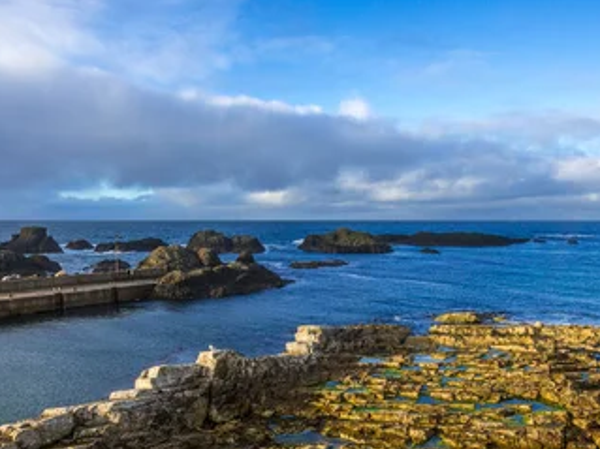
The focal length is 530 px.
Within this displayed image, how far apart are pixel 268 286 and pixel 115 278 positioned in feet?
66.7

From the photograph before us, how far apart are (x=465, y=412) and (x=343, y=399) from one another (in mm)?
6132

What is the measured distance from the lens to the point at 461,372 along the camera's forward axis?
3252 centimetres

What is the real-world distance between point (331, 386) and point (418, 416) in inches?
268

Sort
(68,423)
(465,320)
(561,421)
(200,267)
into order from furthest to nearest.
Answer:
(200,267) → (465,320) → (561,421) → (68,423)

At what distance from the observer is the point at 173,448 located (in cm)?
2062

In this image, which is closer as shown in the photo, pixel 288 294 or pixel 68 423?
pixel 68 423

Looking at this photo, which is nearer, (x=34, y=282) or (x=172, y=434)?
(x=172, y=434)

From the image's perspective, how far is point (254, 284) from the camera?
2860 inches

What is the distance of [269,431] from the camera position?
23.7 meters

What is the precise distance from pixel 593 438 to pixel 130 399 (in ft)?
64.4

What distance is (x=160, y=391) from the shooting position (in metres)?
23.2

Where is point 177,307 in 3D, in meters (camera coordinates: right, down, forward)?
(-14.02, 9.65, 60.28)

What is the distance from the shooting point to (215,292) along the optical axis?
220 ft

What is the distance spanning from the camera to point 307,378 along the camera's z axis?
31333 millimetres

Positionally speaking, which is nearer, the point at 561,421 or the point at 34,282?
the point at 561,421

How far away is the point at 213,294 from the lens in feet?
219

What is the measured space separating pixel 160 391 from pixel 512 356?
80.6 feet

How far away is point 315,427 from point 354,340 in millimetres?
15128

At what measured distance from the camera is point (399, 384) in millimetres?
30115

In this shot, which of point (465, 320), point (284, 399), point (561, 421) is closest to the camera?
point (561, 421)

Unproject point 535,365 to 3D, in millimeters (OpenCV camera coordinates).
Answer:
(14799, 9011, 33528)

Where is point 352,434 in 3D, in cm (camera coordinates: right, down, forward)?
(232, 941, 2316)
